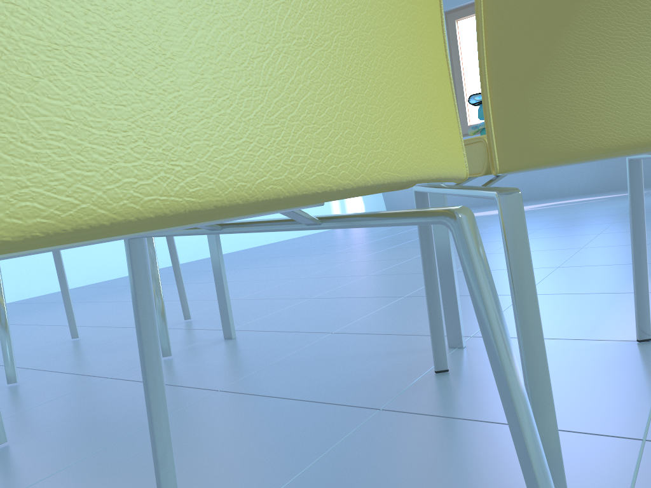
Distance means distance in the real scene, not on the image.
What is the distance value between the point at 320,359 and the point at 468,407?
415 millimetres

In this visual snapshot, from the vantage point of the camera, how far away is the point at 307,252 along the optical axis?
11.6 feet

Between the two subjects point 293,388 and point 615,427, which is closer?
point 615,427

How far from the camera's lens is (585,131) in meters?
0.53

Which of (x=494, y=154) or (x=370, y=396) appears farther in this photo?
(x=370, y=396)

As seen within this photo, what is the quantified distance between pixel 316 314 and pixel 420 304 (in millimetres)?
299

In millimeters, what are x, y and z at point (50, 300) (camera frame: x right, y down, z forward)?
(-1440, 298, 2953)

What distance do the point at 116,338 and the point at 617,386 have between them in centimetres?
138

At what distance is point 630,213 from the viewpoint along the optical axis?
0.95m

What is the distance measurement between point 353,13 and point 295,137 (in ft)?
0.25

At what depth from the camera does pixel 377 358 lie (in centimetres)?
112

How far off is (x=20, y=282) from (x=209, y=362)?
95.7 inches

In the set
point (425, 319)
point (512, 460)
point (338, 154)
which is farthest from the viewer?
point (425, 319)

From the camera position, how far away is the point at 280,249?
4057 mm

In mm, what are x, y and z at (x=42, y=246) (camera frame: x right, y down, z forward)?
(-91, 1, 181)

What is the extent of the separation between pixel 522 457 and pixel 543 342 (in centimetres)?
21

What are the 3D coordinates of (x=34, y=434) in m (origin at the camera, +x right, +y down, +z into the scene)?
(-0.50, 0.33, 0.97)

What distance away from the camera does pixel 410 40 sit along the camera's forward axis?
11.4 inches

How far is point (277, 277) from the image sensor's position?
100.0 inches

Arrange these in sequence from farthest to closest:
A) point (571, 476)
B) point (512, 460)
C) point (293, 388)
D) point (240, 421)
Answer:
1. point (293, 388)
2. point (240, 421)
3. point (512, 460)
4. point (571, 476)

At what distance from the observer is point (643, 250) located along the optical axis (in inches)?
37.7

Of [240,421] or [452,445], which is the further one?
[240,421]

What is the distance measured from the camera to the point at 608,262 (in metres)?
1.77
